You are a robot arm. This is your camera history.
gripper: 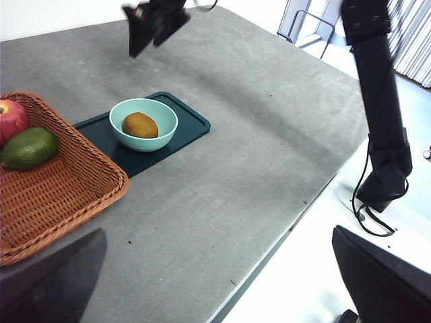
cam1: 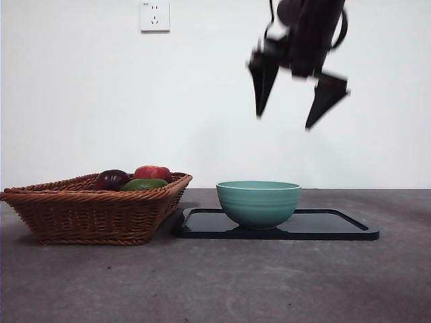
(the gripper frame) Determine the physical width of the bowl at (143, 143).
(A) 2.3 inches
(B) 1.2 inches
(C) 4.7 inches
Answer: C
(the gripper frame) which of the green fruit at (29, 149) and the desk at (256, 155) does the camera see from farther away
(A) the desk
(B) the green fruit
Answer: A
